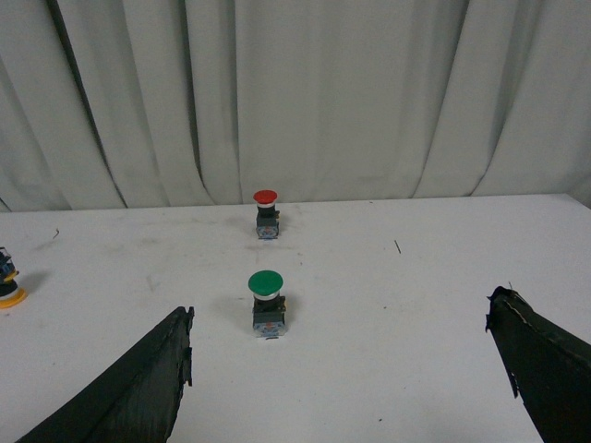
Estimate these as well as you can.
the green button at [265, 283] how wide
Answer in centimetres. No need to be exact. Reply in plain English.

The green button at [265, 283] measures 4 cm across.

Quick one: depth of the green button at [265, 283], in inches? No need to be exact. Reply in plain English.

The depth of the green button at [265, 283] is 16 in.

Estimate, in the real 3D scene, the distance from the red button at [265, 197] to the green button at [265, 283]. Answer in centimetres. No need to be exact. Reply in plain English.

The red button at [265, 197] and the green button at [265, 283] sit about 21 cm from each other.

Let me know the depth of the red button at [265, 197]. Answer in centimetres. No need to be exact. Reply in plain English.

The distance from the camera to the red button at [265, 197] is 58 cm.

